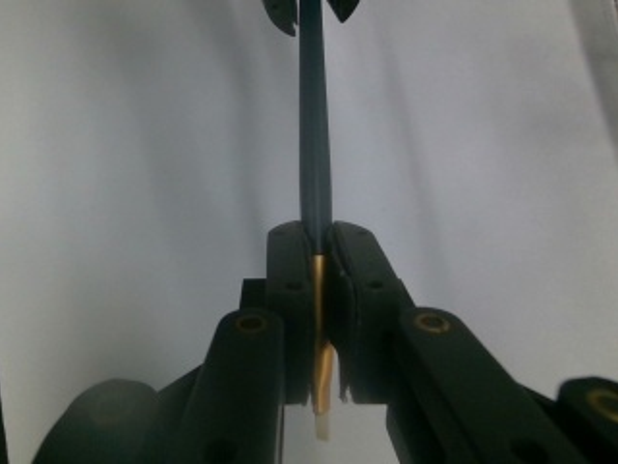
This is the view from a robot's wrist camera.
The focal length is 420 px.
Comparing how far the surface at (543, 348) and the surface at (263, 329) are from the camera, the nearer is the surface at (263, 329).
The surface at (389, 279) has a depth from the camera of 8 cm.
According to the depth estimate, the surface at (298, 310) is 7 cm from the camera.
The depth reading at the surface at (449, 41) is 20 cm.
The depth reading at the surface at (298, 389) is 8 cm.
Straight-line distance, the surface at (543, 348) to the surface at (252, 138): 16 cm.
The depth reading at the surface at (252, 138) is 19 cm.
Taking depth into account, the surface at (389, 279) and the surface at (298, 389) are 3 cm apart.
